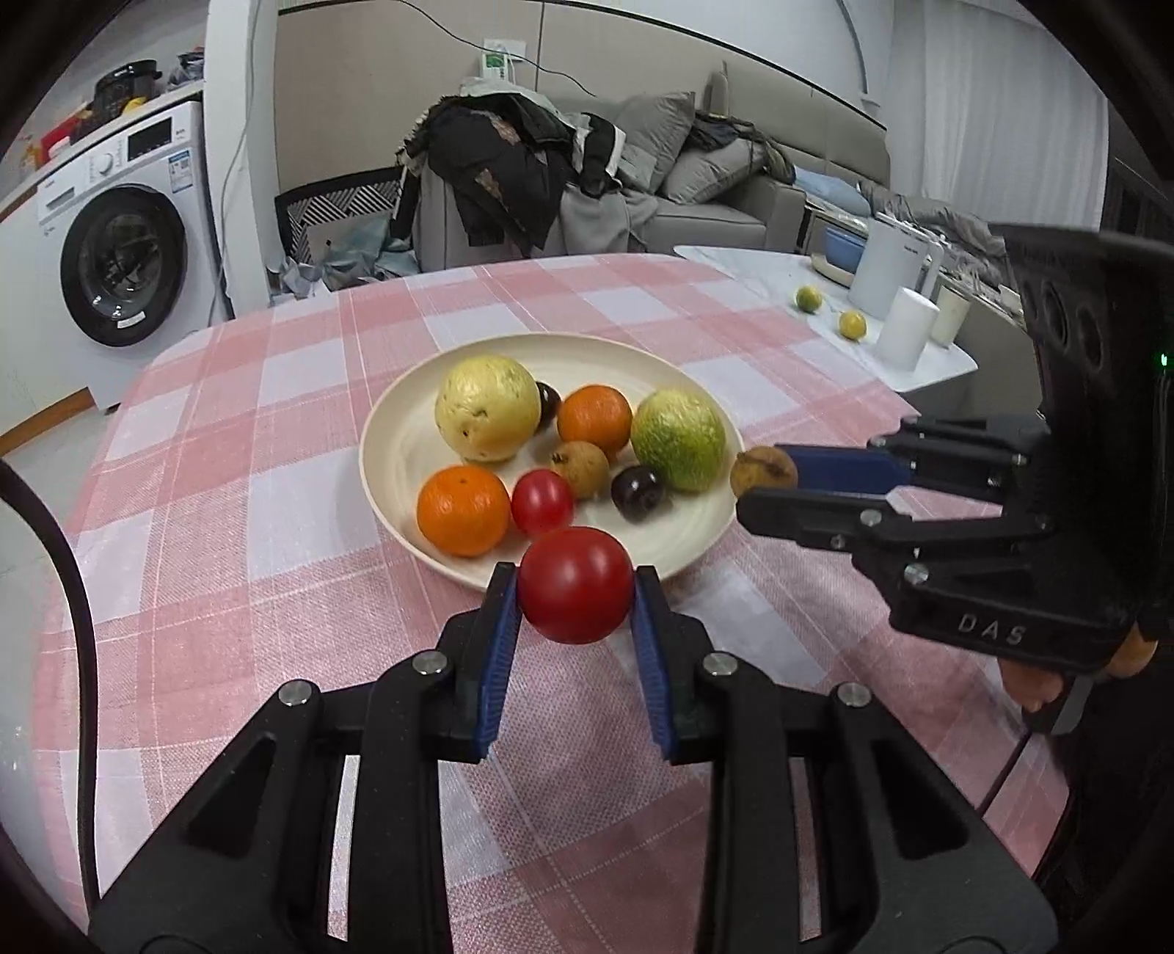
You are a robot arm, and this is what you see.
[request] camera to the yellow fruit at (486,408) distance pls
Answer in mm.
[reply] 201 mm.
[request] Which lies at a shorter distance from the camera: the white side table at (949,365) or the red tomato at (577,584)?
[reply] The red tomato.
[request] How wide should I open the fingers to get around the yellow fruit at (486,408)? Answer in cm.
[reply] 5.3 cm.
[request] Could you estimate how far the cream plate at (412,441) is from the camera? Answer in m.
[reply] 0.237 m.
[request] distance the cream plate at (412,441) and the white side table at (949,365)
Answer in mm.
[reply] 1013 mm.
